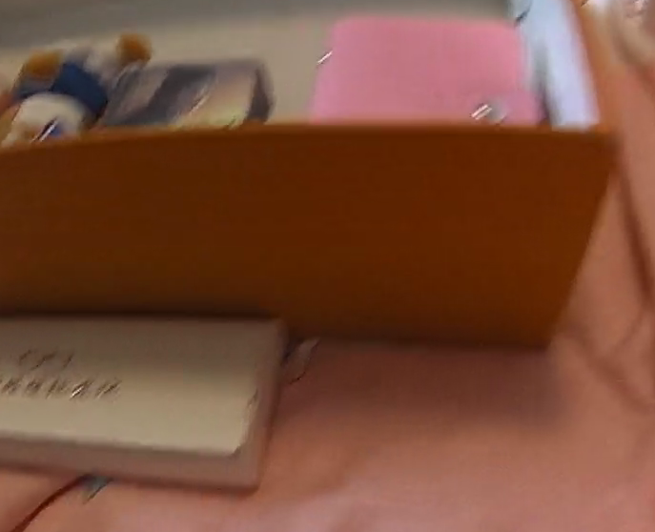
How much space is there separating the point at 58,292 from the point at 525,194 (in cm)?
14.3

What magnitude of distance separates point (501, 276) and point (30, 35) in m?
0.302

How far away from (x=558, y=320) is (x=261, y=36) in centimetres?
19.2

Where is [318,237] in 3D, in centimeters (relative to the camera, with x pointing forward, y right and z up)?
(18.5, -0.2, 0.7)

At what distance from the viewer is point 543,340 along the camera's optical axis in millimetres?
221

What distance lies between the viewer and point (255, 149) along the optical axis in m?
0.154

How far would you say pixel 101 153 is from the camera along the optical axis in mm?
158

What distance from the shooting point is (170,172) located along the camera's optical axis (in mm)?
164

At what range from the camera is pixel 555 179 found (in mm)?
153

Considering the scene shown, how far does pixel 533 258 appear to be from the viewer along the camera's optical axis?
0.597 ft

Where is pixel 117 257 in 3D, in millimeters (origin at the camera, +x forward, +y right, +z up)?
(200, -58, 3)

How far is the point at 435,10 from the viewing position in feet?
1.034

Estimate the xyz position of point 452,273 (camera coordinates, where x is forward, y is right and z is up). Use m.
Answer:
(0.193, 0.033, -0.001)

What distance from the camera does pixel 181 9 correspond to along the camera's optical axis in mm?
349

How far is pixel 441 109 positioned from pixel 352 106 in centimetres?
3.1

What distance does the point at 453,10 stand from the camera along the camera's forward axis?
0.313m
